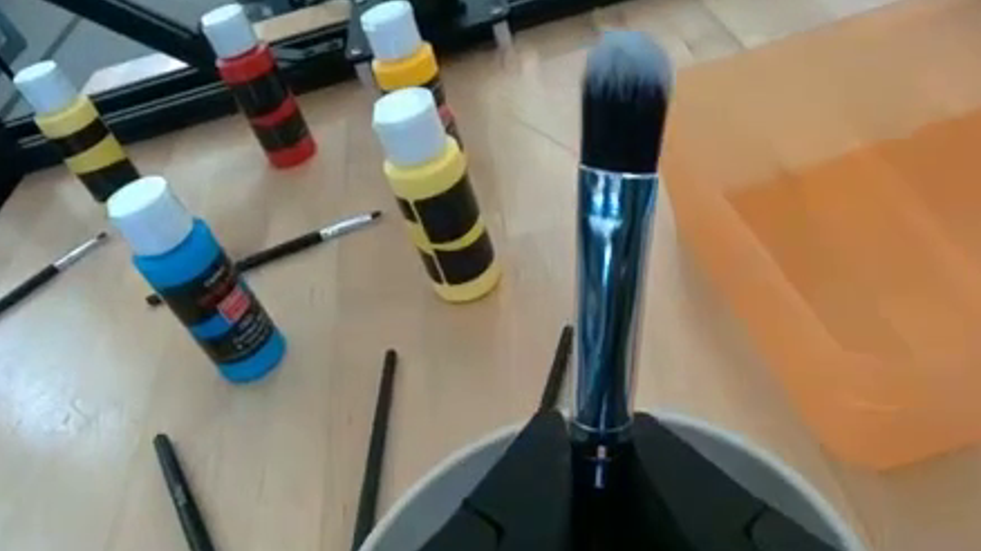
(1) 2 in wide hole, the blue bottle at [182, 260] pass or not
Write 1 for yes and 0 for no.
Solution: 1
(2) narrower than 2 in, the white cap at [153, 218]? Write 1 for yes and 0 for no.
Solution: 1
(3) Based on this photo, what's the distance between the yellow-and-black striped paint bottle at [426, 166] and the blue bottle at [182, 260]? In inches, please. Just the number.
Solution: 4.3
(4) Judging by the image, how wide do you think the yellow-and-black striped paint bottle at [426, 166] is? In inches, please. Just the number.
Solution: 1.3
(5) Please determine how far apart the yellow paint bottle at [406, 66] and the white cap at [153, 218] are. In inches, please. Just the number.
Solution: 6.1
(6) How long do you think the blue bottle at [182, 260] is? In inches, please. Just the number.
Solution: 4.0
